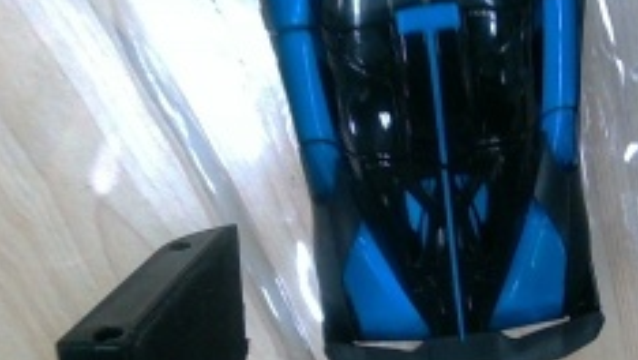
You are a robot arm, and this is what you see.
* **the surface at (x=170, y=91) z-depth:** 16 cm
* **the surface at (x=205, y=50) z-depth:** 15 cm
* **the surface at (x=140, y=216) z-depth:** 17 cm
